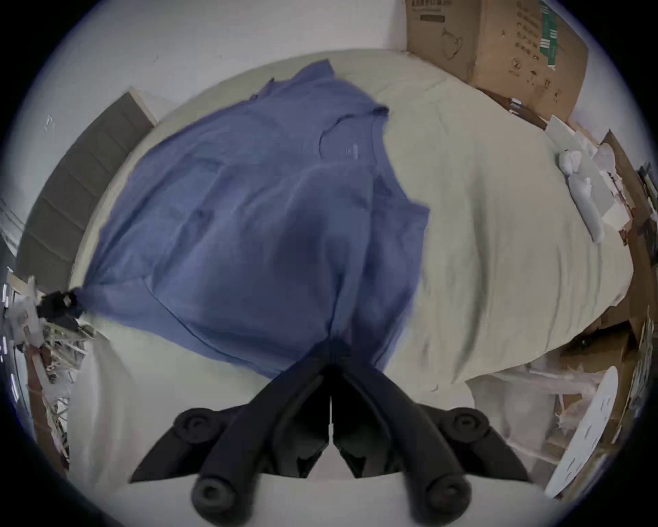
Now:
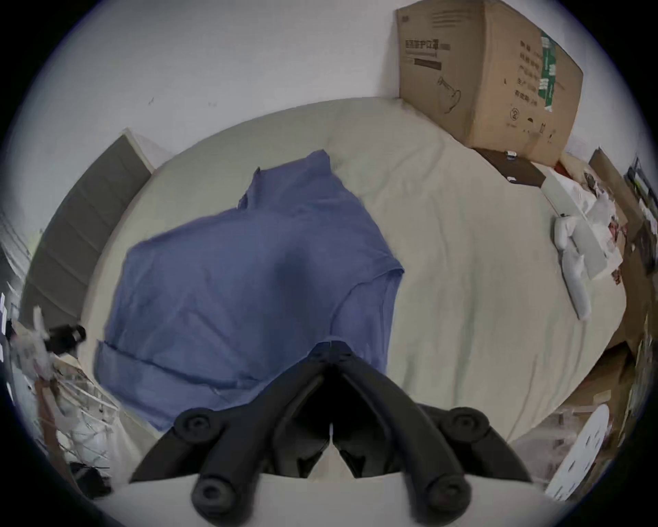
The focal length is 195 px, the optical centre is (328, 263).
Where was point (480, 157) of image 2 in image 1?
[482, 93]
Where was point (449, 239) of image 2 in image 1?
[449, 126]
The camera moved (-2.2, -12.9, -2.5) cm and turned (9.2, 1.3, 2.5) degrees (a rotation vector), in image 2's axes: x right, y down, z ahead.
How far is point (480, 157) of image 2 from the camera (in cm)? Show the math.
In image 1: (482, 93)
Lens distortion: too large to triangulate
Depth ≈ 35.7 cm
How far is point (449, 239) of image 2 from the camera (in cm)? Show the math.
In image 1: (449, 126)
Lens distortion: too large to triangulate
Depth ≈ 24.9 cm
